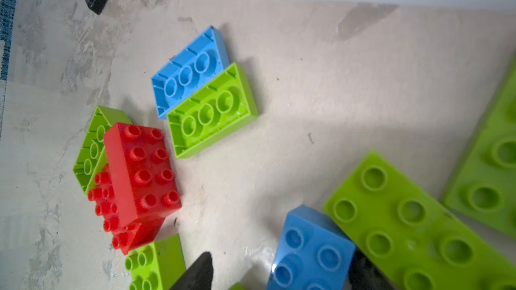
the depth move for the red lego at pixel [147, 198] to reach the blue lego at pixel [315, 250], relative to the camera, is closer
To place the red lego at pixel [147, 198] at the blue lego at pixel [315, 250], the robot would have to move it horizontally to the right in the image.
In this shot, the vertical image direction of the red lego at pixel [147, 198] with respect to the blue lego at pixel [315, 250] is up.
